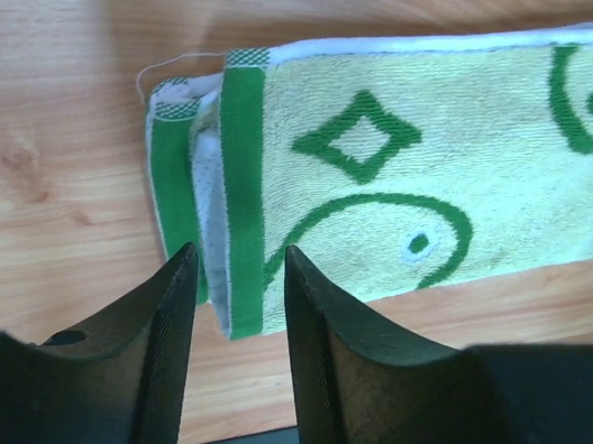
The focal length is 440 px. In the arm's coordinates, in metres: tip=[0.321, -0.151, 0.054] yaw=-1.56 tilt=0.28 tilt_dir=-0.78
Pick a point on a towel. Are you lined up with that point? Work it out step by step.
Towel: pixel (427, 162)
Where the gripper would land: (229, 216)
Error right in the image: about 0.081 m
Error up in the image: about 0.011 m
Image right, in the arm's axes = (cos(yaw), sin(yaw)) = (cos(-1.56), sin(-1.56)) = (0.011, -1.000)
Image up, in the arm's axes = (-sin(yaw), cos(yaw)) = (1.000, 0.011)
Move = error right * image right + error up * image up = 0.081 * (0.011, -1.000) + 0.011 * (1.000, 0.011) = (0.012, -0.081) m
New position = tip + move = (0.321, -0.151) + (0.012, -0.081) = (0.333, -0.232) m
Length of the move = sqrt(0.012^2 + (-0.081)^2) = 0.082 m
Lined up (within 0.02 m)? 0.082 >= 0.02, so no
